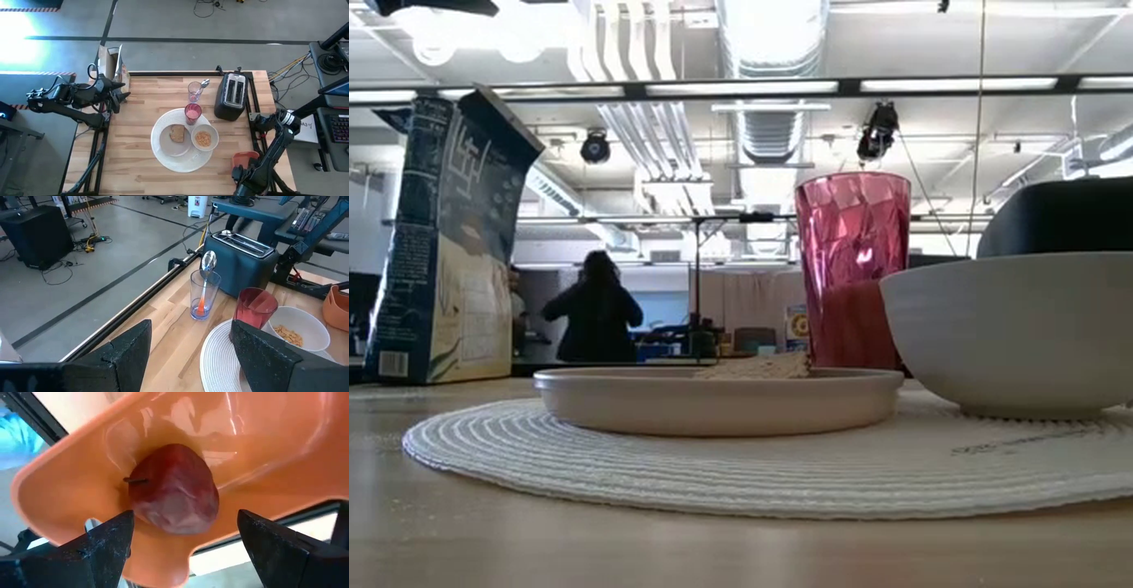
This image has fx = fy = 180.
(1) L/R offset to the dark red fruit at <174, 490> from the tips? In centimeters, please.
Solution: left by 1.0
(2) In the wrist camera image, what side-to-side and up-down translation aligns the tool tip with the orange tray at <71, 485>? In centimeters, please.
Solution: left by 7.6, up by 1.9
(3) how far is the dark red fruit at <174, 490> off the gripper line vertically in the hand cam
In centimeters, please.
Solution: up by 1.4
